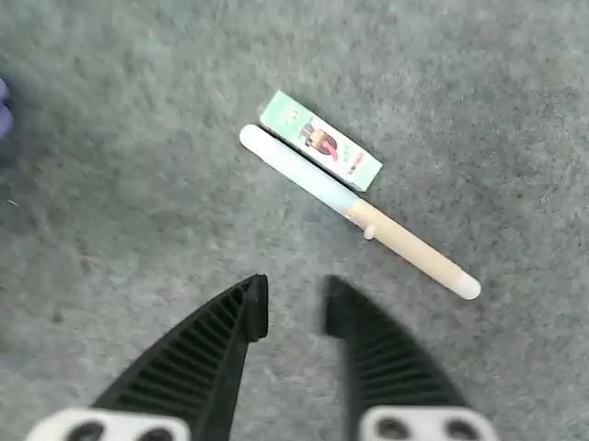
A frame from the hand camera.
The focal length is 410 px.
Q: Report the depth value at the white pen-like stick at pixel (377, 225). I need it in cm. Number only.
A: 20.3
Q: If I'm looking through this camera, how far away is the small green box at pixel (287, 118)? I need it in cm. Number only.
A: 19.6
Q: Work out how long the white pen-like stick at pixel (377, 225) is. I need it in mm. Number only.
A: 144
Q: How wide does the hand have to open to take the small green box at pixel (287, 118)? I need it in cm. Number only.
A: 1.8
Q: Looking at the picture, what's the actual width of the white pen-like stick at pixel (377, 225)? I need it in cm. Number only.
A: 1.2
